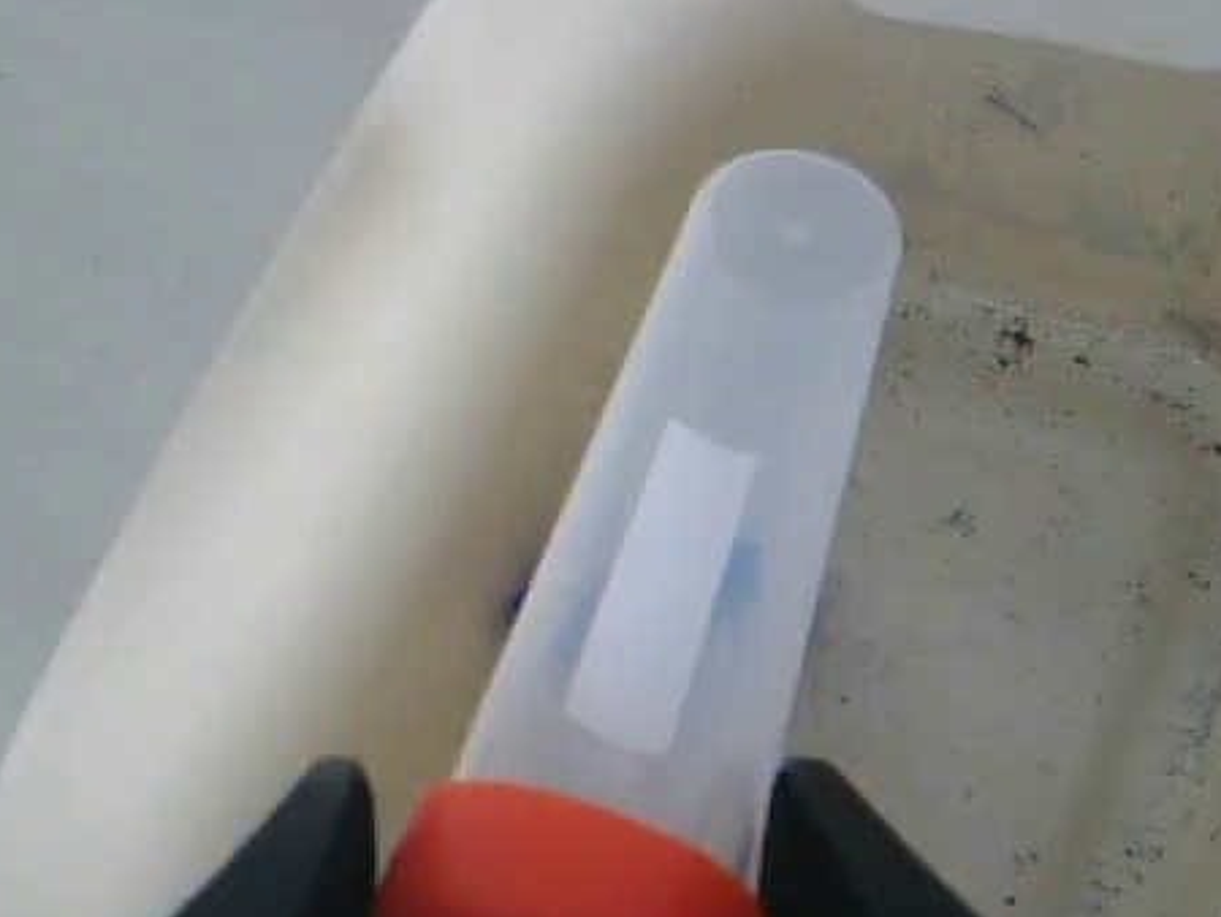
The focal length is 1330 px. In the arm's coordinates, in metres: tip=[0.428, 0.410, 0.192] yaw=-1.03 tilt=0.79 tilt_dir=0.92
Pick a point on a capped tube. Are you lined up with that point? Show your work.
Capped tube: at (701, 503)
Going straight down, the gripper lands at: (569, 854)
Gap right in the image ≈ 0.010 m
Gap up in the image ≈ 0.036 m
Image right, in the arm's axes = (cos(yaw), sin(yaw)) = (cos(-1.03), sin(-1.03)) = (0.515, -0.857)
Image up, in the arm's axes = (-sin(yaw), cos(yaw)) = (0.857, 0.515)
Move = gap right × image right + gap up × image up = 0.010 × (0.515, -0.857) + 0.036 × (0.857, 0.515) = (0.036, 0.010) m
Target = tip + move = (0.428, 0.410) + (0.036, 0.010) = (0.464, 0.420) m
Distance to move = √(0.036² + 0.010²) = 0.037 m
Lined up (within 0.02 m)? 0.037 ≥ 0.02, so no
